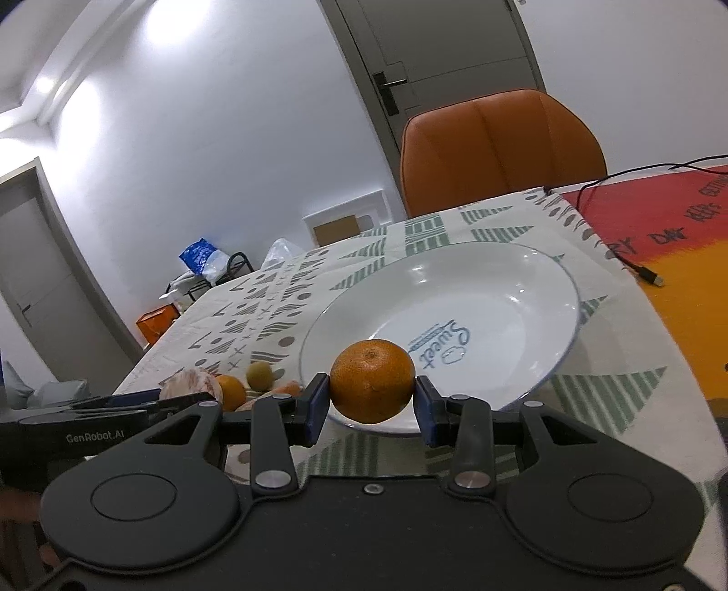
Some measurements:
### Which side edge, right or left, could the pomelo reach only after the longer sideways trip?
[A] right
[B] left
[A]

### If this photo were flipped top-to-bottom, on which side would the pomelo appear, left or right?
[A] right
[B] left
[B]

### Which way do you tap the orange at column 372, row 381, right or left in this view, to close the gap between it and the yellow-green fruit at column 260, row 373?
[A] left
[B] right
[A]

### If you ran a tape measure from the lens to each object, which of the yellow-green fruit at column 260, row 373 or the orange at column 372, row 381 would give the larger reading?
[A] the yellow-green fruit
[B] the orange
[A]

